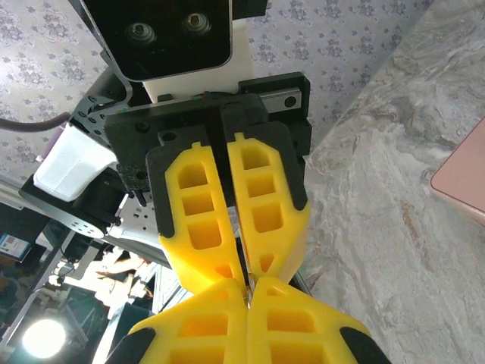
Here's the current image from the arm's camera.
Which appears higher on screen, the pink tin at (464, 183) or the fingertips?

The pink tin at (464, 183)

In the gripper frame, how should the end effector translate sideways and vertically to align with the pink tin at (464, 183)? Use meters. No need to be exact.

Right by 0.23m / down by 0.07m

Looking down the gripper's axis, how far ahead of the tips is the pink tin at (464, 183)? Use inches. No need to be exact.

Around 8in

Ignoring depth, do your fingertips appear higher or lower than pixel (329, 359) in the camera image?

Higher

